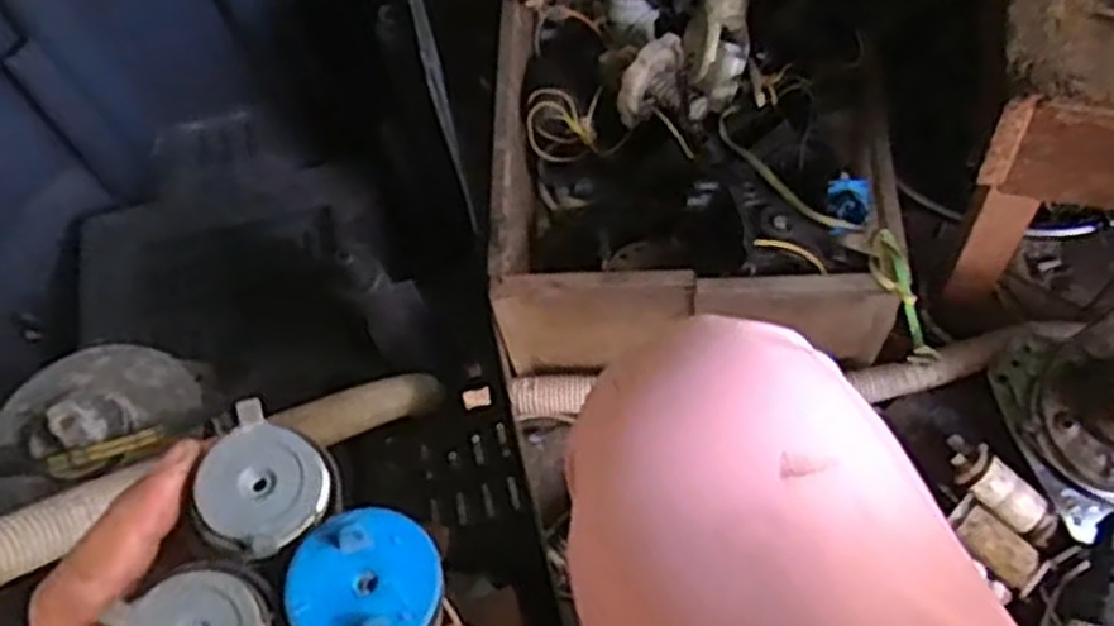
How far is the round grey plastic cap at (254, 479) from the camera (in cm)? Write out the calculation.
Edges: (298, 432), (224, 549)
Actual size ≈ 3.2 cm
Size in pixels = sqrt((298 - 224)^2 + (549 - 432)^2) = 138 px
Focal length ≈ 1000 px
Depth = focal length * actual size / size in pixels = 1000 * 3.2 / 138 = 23.2 cm
